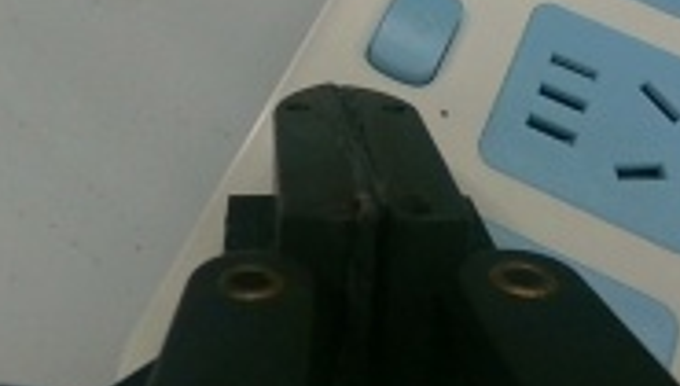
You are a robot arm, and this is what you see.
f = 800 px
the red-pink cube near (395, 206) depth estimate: not in frame
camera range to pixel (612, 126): 12.6 centimeters
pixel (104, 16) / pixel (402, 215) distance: 10.3 centimeters
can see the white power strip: yes
